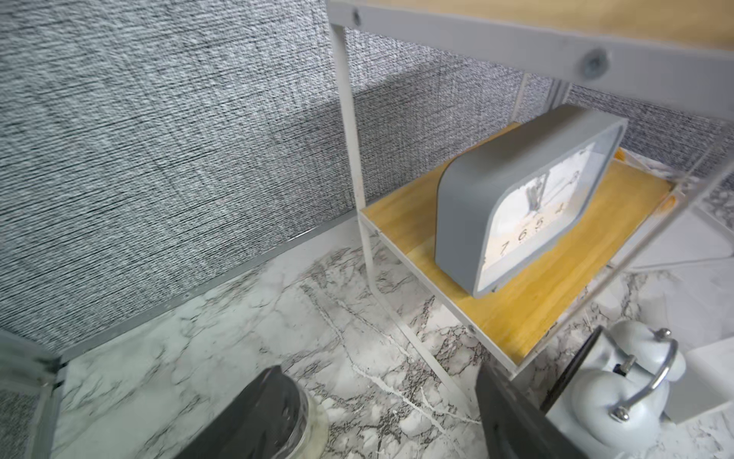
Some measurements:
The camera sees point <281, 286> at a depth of 0.415 m.
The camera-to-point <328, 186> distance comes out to 0.498 m.
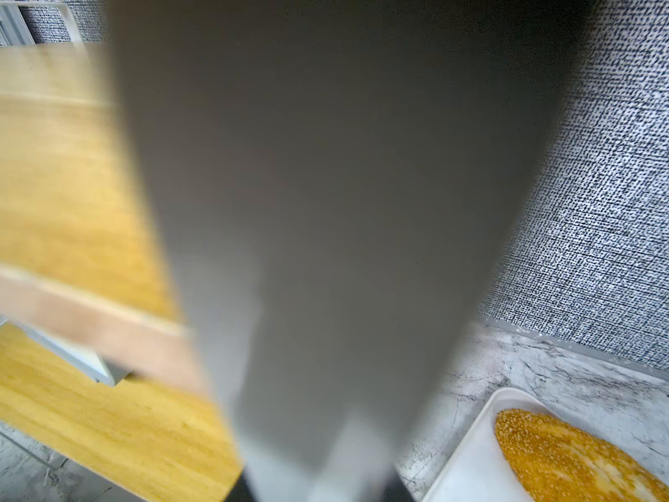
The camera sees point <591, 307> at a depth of 0.417 m.
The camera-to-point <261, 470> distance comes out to 0.061 m.
